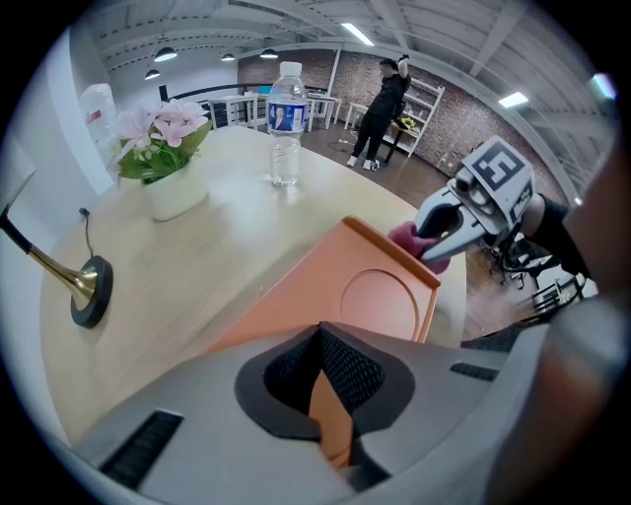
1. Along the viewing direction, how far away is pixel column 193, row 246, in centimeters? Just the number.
19.6
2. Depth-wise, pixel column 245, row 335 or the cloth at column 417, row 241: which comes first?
pixel column 245, row 335
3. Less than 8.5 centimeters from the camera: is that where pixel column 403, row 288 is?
no
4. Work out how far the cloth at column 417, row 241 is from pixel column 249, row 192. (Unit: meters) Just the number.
0.310
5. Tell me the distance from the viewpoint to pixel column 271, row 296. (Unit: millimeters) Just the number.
124
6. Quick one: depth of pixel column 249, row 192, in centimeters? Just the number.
28.1
